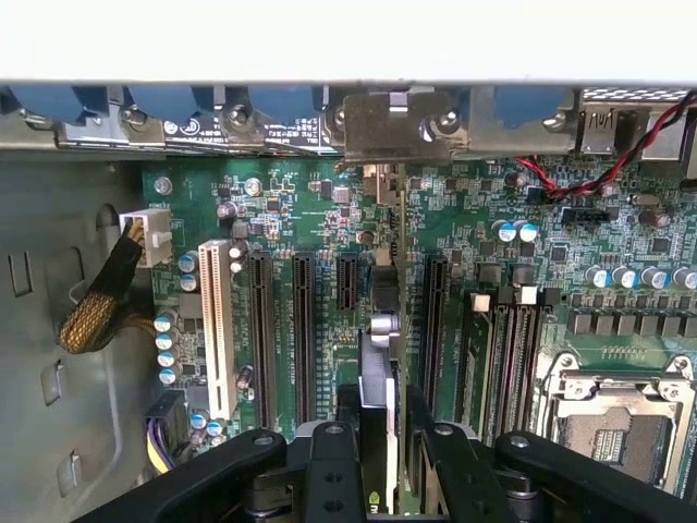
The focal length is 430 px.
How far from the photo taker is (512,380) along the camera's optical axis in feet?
0.689

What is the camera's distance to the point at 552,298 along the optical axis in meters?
0.184

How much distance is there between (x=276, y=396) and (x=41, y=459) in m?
0.098

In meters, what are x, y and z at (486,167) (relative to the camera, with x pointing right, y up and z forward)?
(0.060, 0.044, 0.189)

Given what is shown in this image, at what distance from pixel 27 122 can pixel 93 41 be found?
5.9 centimetres

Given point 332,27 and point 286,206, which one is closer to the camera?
point 332,27

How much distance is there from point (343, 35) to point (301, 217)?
15.8cm

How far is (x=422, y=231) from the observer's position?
0.645ft

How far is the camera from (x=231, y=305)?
20.6cm

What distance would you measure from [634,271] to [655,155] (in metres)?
0.060

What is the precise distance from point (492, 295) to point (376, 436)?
0.087 m

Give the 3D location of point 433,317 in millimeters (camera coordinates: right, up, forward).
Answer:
(39, -24, 198)

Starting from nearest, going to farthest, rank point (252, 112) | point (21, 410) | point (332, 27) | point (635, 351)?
point (332, 27), point (252, 112), point (21, 410), point (635, 351)

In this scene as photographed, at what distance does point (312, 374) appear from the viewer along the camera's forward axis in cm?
20.8

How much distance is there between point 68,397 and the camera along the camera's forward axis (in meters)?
0.162

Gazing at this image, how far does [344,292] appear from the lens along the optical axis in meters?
0.197

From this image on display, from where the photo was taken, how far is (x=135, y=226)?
174 mm

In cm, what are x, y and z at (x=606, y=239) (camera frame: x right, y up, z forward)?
(11.8, 1.2, 19.5)

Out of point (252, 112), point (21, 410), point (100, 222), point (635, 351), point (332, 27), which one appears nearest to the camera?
point (332, 27)

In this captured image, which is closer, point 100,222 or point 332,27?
point 332,27

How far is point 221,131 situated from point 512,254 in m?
0.153

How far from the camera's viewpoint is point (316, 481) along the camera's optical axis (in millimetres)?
88

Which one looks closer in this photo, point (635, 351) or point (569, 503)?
point (569, 503)
